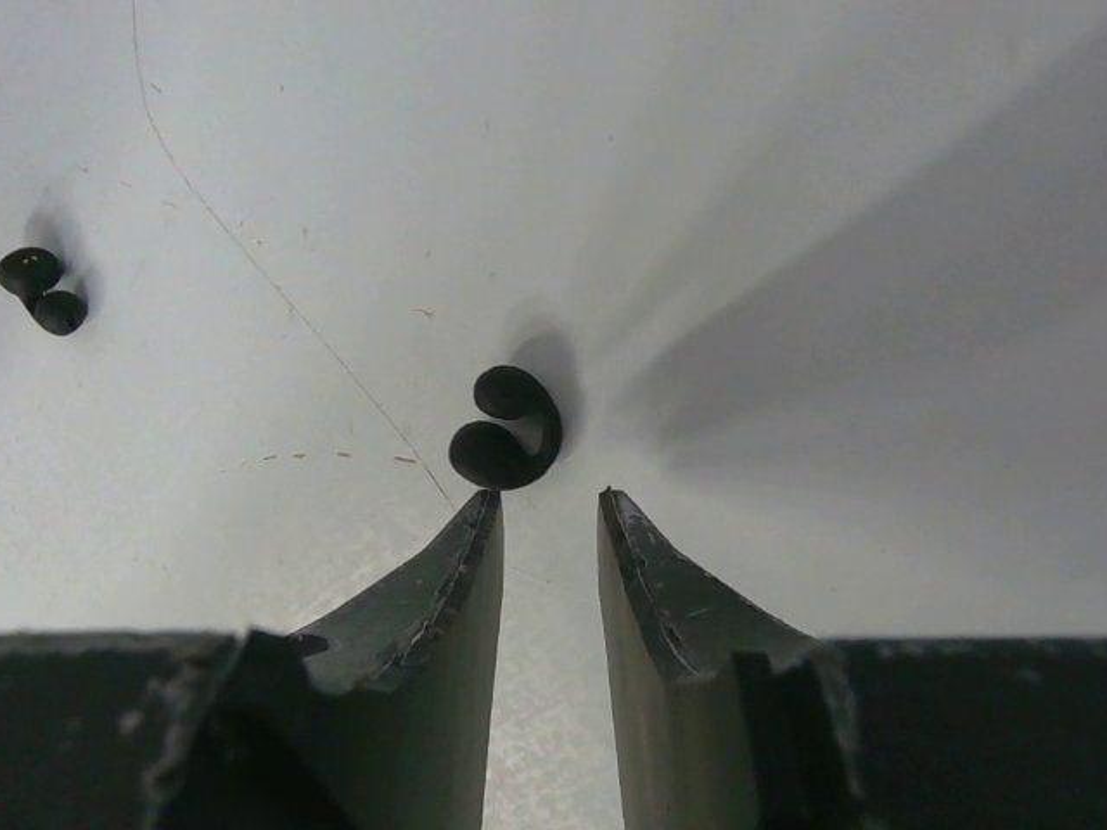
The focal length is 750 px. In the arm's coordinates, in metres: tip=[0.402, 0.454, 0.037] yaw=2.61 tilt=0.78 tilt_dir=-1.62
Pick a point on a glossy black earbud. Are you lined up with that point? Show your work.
Glossy black earbud: pixel (30, 268)
Going straight down, the gripper lands at: (582, 481)
Gap right in the image ≈ -0.166 m
Gap up in the image ≈ 0.045 m
Image right, in the arm's axes = (cos(yaw), sin(yaw)) = (cos(2.61), sin(2.61)) = (-0.862, 0.507)
Image up, in the arm's axes = (-sin(yaw), cos(yaw)) = (-0.507, -0.862)
Move = gap right × image right + gap up × image up = -0.166 × (-0.862, 0.507) + 0.045 × (-0.507, -0.862) = (0.120, -0.123) m
Target = tip + move = (0.402, 0.454) + (0.120, -0.123) = (0.522, 0.331) m
Length of the move = √(0.120² + (-0.123)²) = 0.172 m
Lined up (within 0.02 m)? 0.172 ≥ 0.02, so no
